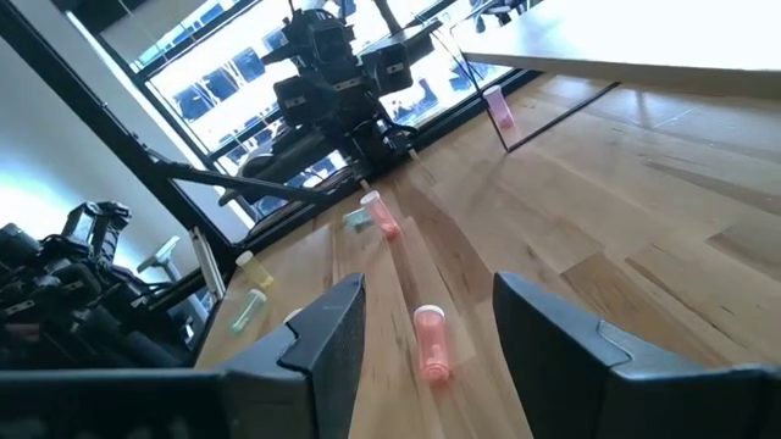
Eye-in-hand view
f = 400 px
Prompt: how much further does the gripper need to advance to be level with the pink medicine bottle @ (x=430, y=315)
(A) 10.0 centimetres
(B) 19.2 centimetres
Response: (B)

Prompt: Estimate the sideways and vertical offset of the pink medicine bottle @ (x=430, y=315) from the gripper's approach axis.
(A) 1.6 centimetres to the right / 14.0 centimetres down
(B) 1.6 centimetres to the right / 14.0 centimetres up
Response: (A)

